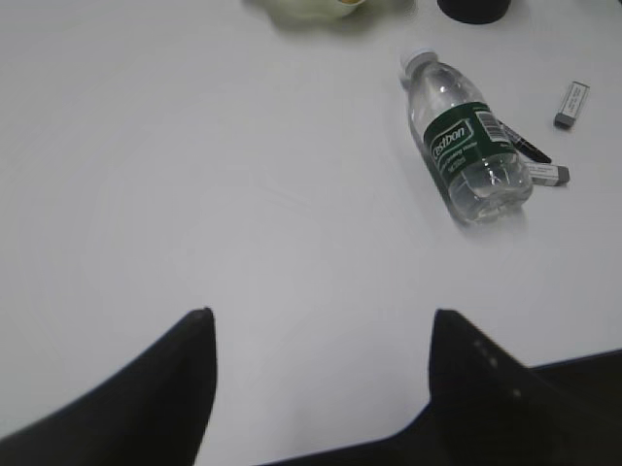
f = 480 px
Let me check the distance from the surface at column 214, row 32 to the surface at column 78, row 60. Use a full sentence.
Measured in 3D, the distance from the surface at column 214, row 32 to the surface at column 78, row 60 is 5.4 inches.
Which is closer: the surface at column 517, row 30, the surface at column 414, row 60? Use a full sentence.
Between the surface at column 517, row 30 and the surface at column 414, row 60, the one closer to the camera is the surface at column 414, row 60.
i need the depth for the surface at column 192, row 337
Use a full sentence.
The camera sees the surface at column 192, row 337 at a depth of 4.0 inches.
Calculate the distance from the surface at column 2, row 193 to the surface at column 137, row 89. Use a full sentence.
Taking depth into account, the surface at column 2, row 193 and the surface at column 137, row 89 are 5.9 inches apart.
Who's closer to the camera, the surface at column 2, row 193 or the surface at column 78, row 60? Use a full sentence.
When the surface at column 2, row 193 and the surface at column 78, row 60 are compared by distance to the camera, the closer is the surface at column 2, row 193.
